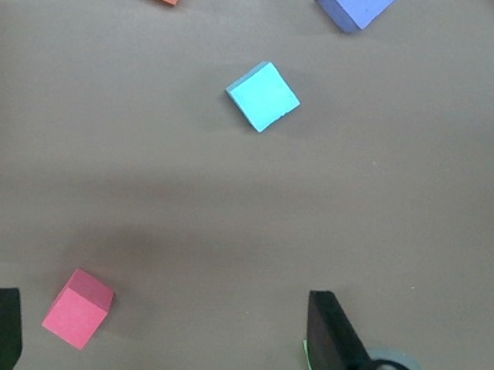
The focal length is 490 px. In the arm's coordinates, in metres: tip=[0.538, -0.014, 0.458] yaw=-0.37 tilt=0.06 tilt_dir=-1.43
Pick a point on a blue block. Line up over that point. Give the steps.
Blue block: at (262, 93)
Spot straight below the gripper: (179, 116)
Error right in the picture ≈ 0.097 m
Error up in the picture ≈ 0.032 m
Picture right, in the arm's axes = (cos(yaw), sin(yaw)) = (cos(-0.37), sin(-0.37)) = (0.932, -0.362)
Picture up, in the arm's axes = (-sin(yaw), cos(yaw)) = (0.362, 0.932)
Move = error right × picture right + error up × picture up = 0.097 × (0.932, -0.362) + 0.032 × (0.362, 0.932) = (0.102, -0.005) m
New position = tip + move = (0.538, -0.014) + (0.102, -0.005) = (0.640, -0.019) m
Length of the move = √(0.102² + (-0.005)²) = 0.102 m
Lined up already (within 0.02 m)? 0.102 ≥ 0.02, so no
